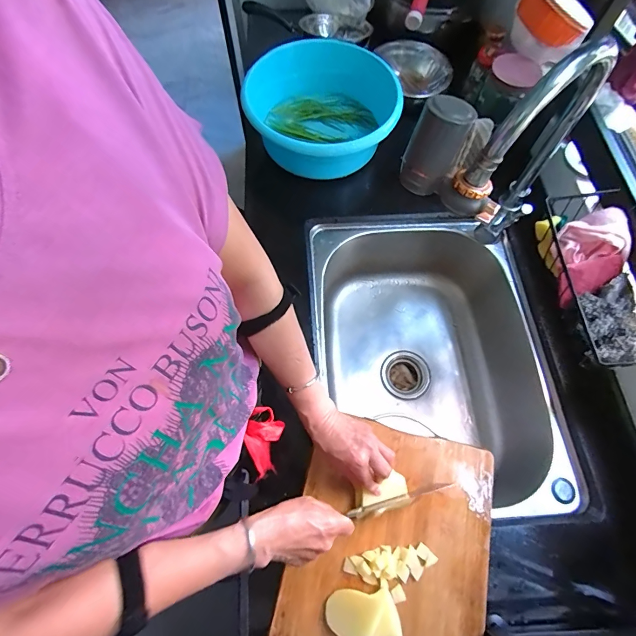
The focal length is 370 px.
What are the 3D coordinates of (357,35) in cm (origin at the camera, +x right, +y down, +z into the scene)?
(9.4, -67.3, 88.2)

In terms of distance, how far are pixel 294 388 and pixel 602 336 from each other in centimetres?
40.3

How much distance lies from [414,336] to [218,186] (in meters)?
0.67

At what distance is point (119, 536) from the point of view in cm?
24.0

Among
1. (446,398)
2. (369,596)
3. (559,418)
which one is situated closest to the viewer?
(369,596)

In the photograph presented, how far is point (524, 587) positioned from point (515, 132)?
755 mm

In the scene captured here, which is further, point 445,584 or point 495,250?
point 495,250

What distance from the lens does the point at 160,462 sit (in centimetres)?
25.3

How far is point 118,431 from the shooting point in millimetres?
225

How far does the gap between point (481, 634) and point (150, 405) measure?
544 millimetres

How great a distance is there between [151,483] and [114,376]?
0.276ft

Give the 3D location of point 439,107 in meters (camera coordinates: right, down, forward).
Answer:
(0.139, -0.242, 0.425)

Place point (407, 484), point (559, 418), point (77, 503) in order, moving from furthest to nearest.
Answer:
1. point (559, 418)
2. point (407, 484)
3. point (77, 503)

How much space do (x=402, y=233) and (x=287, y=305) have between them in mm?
440

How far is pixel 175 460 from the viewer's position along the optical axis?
0.27 m

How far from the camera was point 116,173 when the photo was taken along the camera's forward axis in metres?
0.21

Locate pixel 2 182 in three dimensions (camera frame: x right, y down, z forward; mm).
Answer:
(-143, -61, 167)

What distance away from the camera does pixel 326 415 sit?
20.02 inches

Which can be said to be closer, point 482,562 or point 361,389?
point 482,562

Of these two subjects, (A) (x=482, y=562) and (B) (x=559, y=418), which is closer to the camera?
(A) (x=482, y=562)

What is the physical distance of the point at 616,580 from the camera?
2.281 ft

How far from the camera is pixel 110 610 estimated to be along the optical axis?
31.7cm

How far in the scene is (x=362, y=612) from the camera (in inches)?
18.63
